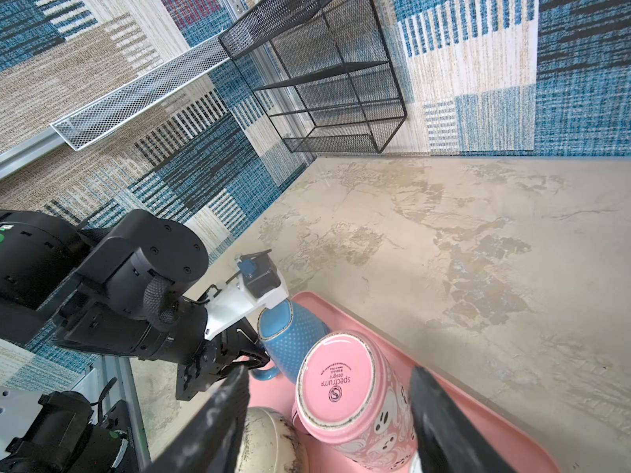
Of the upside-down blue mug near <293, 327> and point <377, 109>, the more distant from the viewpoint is point <377, 109>.
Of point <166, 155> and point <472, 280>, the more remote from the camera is point <166, 155>.
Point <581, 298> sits 10.8 inches from the camera.
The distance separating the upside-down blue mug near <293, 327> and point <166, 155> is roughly 23.1 inches.
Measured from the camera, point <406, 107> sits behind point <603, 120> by 8.2 inches.
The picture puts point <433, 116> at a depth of 21.6 inches.
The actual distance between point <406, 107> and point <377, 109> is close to 2.8 inches.
